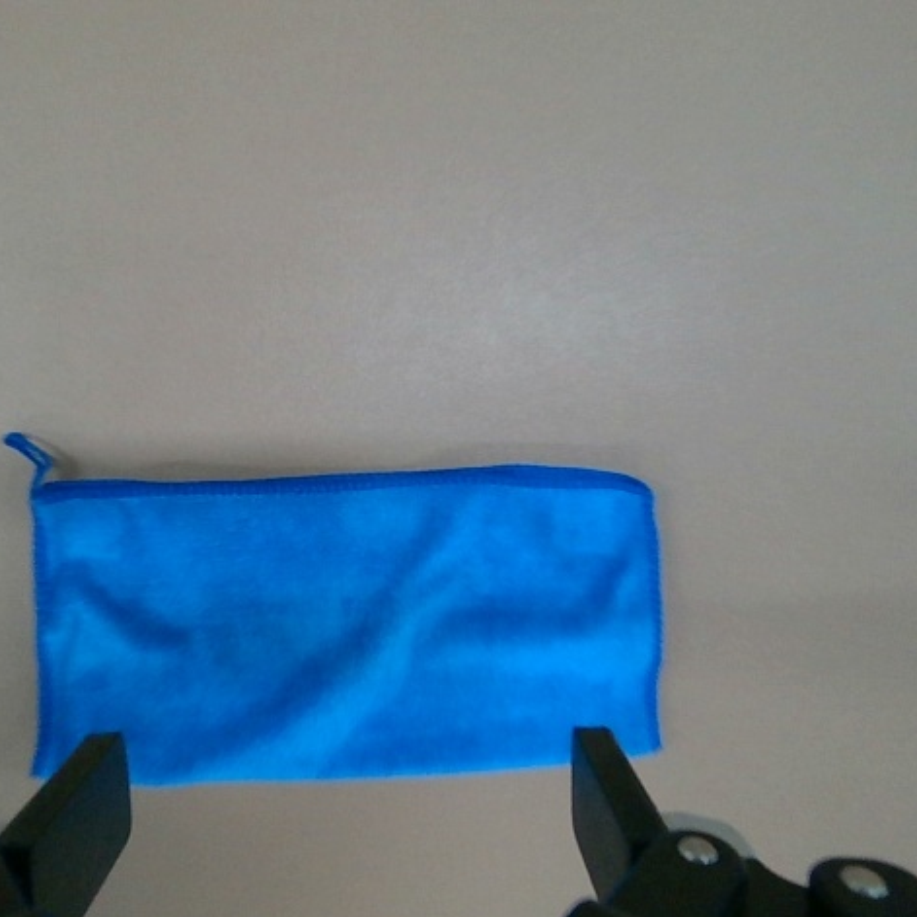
To line up with the royal-blue rectangular cloth towel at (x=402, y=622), the gripper must shift right.
The axial distance from the jaws to the royal-blue rectangular cloth towel is 19 cm.
